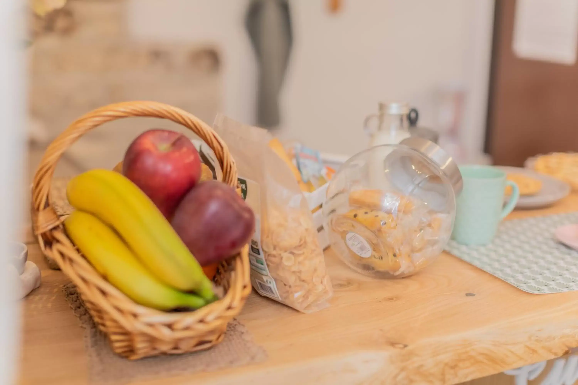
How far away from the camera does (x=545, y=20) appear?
1927 mm

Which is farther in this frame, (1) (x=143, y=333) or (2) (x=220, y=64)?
(2) (x=220, y=64)

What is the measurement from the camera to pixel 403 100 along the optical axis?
1843 millimetres

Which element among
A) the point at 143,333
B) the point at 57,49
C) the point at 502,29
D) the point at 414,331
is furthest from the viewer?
the point at 502,29

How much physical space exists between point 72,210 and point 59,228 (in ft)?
0.73

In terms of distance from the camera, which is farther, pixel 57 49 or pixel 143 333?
pixel 57 49

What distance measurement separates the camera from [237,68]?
157 centimetres

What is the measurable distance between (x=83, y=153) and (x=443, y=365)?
1.27 metres

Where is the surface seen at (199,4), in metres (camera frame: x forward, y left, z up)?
(1.51, 0.27, 0.58)

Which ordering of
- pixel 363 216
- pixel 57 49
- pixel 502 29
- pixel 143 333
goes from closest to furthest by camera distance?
1. pixel 143 333
2. pixel 363 216
3. pixel 57 49
4. pixel 502 29

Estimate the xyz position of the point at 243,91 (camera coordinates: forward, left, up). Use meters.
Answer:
(1.60, 0.15, 0.33)

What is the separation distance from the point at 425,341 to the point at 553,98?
5.92 ft

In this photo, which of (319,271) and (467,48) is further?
(467,48)

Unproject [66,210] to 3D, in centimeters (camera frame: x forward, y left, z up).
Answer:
(74, 33, -3)

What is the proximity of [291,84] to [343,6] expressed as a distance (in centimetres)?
32

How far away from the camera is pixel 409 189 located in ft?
2.27

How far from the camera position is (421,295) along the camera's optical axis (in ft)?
2.17

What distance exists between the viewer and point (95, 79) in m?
1.46

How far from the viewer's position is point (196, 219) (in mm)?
506

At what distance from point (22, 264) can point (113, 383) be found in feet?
0.81

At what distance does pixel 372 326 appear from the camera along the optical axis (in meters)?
0.58

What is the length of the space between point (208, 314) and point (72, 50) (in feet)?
3.99

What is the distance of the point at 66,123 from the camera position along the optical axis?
1.45m
